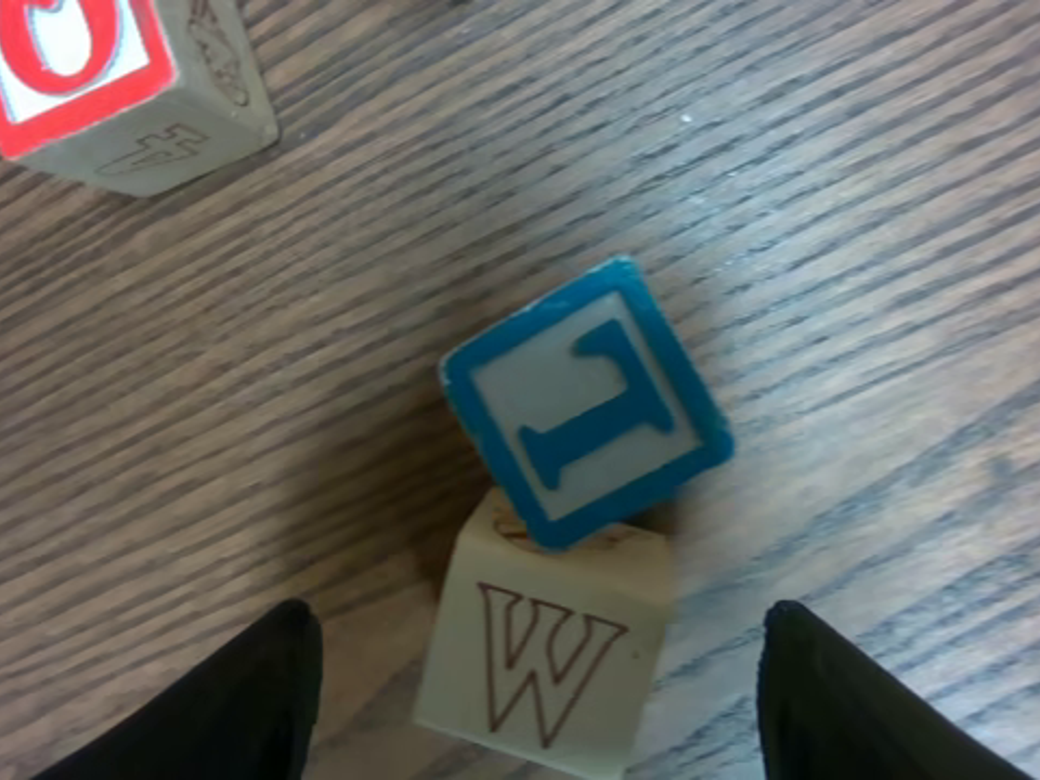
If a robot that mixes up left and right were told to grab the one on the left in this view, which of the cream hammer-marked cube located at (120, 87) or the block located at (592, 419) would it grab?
the block
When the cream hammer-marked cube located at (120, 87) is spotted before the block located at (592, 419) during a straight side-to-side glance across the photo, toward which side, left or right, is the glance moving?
right
